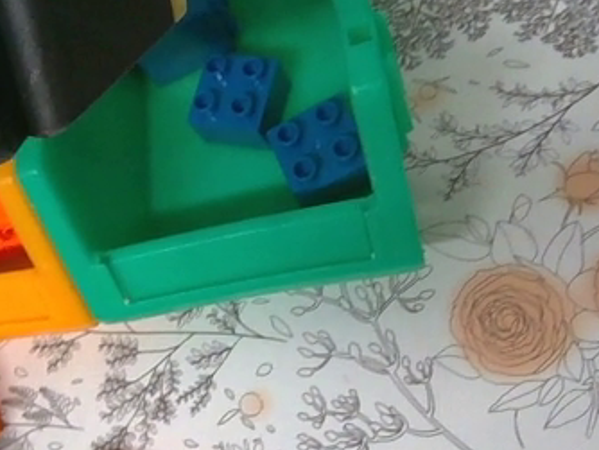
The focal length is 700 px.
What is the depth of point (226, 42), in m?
0.30
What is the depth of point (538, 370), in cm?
22.9
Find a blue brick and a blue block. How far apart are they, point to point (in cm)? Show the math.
Blue brick: at (203, 34), depth ≈ 28.5 cm
Blue block: at (239, 97), depth ≈ 27.1 cm
Offset across the image ≈ 3.2 cm
Depth offset = 28.5 - 27.1 = 1.4 cm
Straight-line distance = sqrt(offset across the image^2 + depth offset^2) = sqrt(3.2^2 + 1.4^2) = 3.5 cm
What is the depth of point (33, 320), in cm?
26.5
